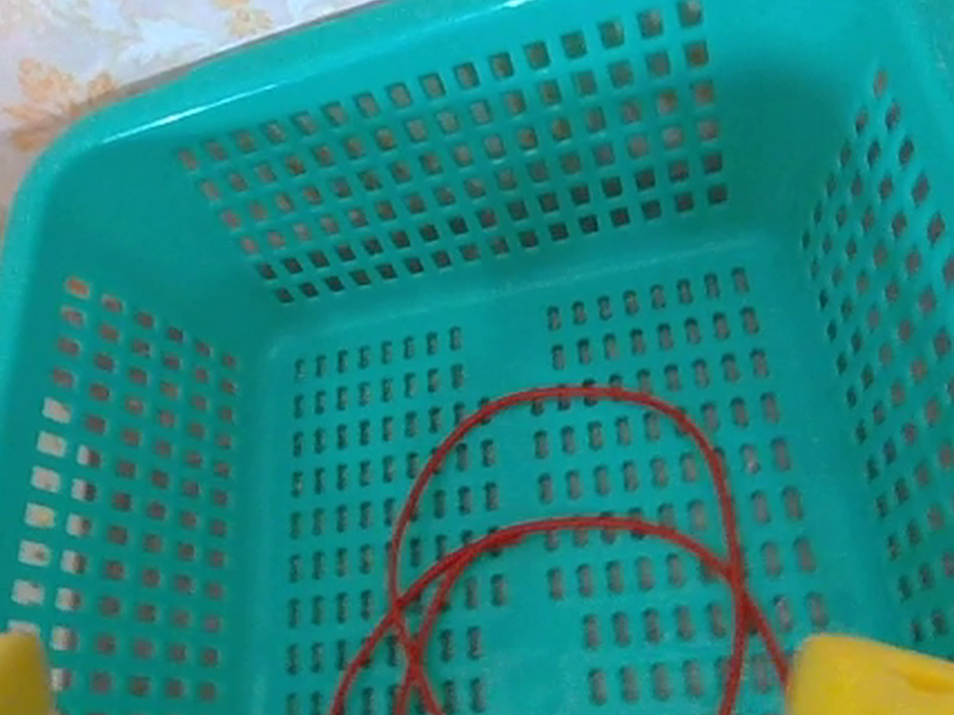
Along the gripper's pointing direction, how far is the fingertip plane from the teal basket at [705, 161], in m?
Around 0.204m to go.
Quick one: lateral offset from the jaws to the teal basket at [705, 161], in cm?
Around 9.0cm to the right.
